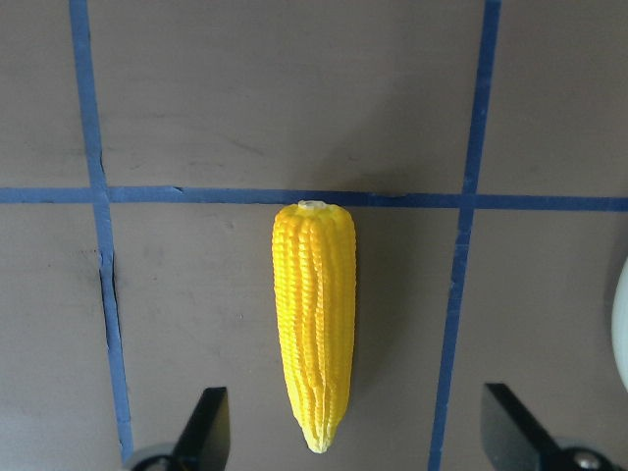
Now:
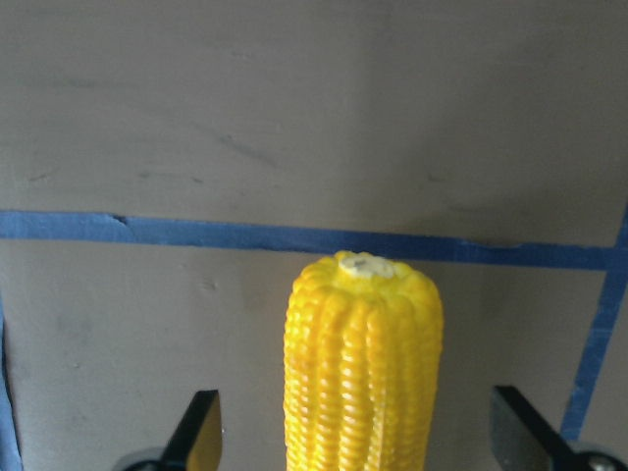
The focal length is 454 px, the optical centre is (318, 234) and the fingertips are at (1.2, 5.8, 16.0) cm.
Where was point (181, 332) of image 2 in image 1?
[214, 254]
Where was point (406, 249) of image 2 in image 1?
[340, 200]
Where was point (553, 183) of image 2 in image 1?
[420, 157]
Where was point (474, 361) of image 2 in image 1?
[387, 267]
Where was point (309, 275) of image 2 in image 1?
[283, 211]
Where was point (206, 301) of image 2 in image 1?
[228, 235]
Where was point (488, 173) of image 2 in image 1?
[382, 154]
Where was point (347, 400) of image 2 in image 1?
[303, 271]
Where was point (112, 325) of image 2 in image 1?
[175, 252]
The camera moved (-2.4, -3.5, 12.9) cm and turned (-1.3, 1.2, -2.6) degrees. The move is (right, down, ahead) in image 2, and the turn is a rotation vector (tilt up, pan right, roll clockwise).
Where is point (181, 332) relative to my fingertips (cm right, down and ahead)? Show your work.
Same point in image 1: (214, 254)
Lens distortion: small
With the camera's turn undone = (214, 254) rotated by (1.3, -1.2, 2.6) degrees = (203, 239)
Parallax in y = 239 − 332 = -93 px
Pixels from centre = 239 − 234 = 5 px
Depth = (focal length × move down − pixels from centre × move ahead) ÷ parallax = (454 × (-3.5) − 5 × 12.9) ÷ (-93) = (-1589 − 64.5) ÷ (-93) = -1653.5 ÷ (-93) = 17.8 cm
Right of the camera = (x − centre x) × depth ÷ focal length = (181 − 318) × 17.8 ÷ 454 = -5.4 cm
Down from the camera = (y − centre y) × depth ÷ focal length = (332 − 234) × 17.8 ÷ 454 = 3.8 cm
Offset = (right, down, depth) − fingertips = (-5.4, 3.8, 17.8) − (1.2, 5.8, 16.0) = (-6.6, -2.0, 1.8) cm
Between the fingers? no
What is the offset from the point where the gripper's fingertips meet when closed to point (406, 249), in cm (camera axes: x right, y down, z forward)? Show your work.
Same point in image 1: (340, 200)
Lens distortion: small
With the camera's turn undone = (340, 200) rotated by (1.3, -1.2, 2.6) degrees = (332, 190)
Parallax in x = 332 − 406 = -74 px
Pixels from centre = 332 − 318 = 14 px
Depth = (focal length × move right − pixels from centre × move ahead) ÷ parallax = (454 × (-2.4) − 14 × 12.9) ÷ (-74) = (-1089.6 − 180.6) ÷ (-74) = -1270.2 ÷ (-74) = 17.2 cm
Right of the camera = (x − centre x) × depth ÷ focal length = (406 − 318) × 17.2 ÷ 454 = 3.3 cm
Down from the camera = (y − centre y) × depth ÷ focal length = (249 − 234) × 17.2 ÷ 454 = 0.6 cm
Offset = (right, down, depth) − fingertips = (3.3, 0.6, 17.2) − (1.2, 5.8, 16.0) = (2.1, -5.2, 1.2) cm
Between the fingers? no
